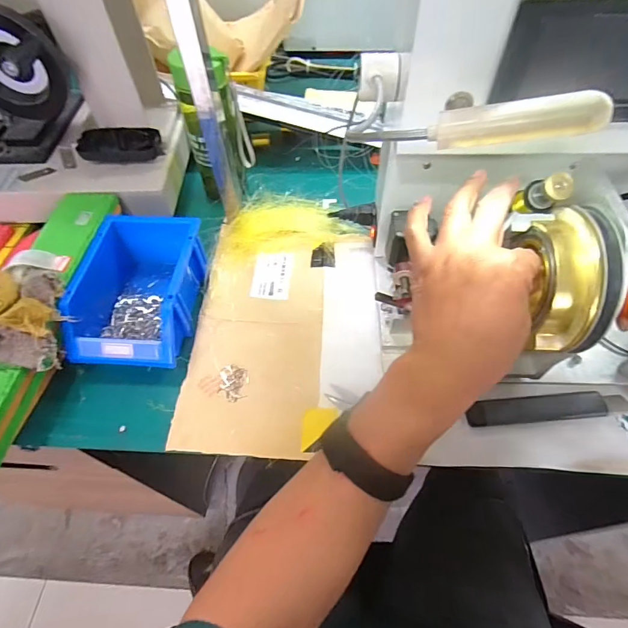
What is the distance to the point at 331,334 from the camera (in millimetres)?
468

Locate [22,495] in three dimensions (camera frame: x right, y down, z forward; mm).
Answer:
(-796, 495, 1078)

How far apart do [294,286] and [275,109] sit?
0.329 m

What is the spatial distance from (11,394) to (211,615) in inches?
10.86

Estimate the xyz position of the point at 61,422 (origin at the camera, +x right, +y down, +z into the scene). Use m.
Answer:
(-0.274, 0.118, 0.428)

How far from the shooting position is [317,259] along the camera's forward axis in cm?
53.8

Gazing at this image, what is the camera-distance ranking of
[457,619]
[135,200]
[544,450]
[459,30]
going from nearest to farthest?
[459,30], [544,450], [457,619], [135,200]

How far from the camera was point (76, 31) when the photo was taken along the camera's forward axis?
0.467m

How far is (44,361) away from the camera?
39.7cm

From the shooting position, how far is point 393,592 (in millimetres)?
516

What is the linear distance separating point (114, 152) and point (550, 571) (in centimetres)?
123.3

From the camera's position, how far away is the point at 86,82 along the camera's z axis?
0.510 m

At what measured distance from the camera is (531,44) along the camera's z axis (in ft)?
0.916

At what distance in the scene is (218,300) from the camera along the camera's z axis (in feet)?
1.631

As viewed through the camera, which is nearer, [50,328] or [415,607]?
[50,328]

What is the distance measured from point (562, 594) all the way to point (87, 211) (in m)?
1.218

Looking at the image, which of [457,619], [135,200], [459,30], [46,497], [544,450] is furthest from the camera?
[46,497]

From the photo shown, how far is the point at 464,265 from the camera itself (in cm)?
27.4

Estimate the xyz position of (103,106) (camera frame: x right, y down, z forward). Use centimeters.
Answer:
(-28.5, -28.1, 53.4)

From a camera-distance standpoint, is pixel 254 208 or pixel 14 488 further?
pixel 14 488

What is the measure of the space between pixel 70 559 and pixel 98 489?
0.168 m

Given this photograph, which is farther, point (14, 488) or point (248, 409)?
point (14, 488)

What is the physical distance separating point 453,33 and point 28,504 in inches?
54.16
